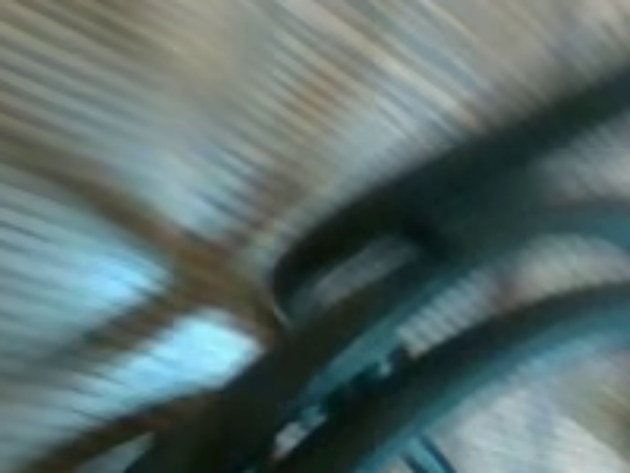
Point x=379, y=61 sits 0.142 m from the camera.
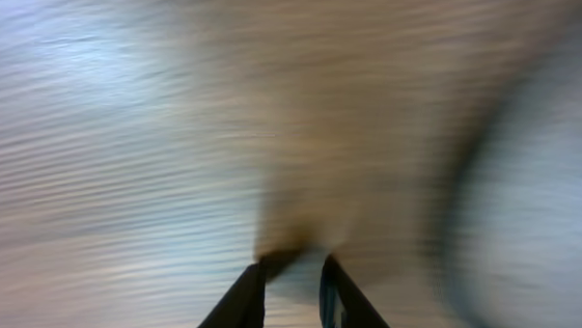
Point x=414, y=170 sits 0.078 m from the camera.
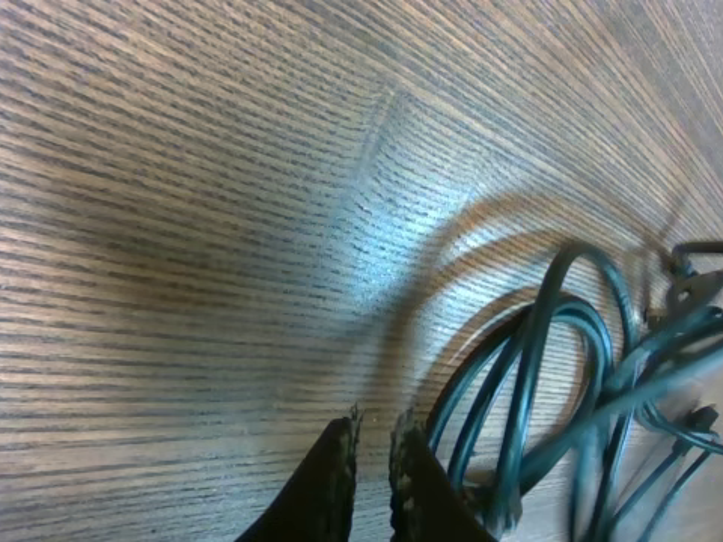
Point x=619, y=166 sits 0.174 m from the camera.
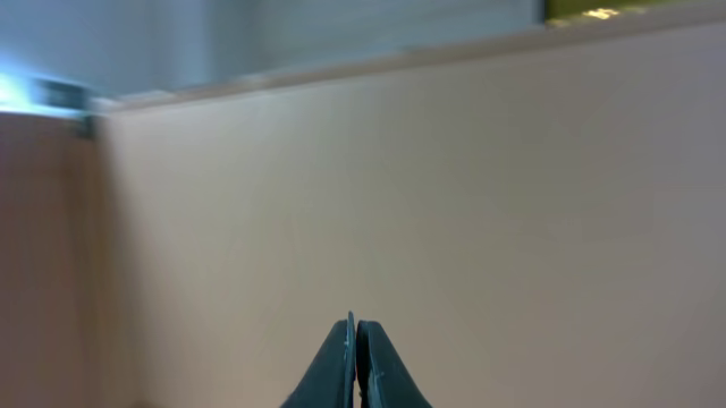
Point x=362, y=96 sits 0.518 m from the camera.
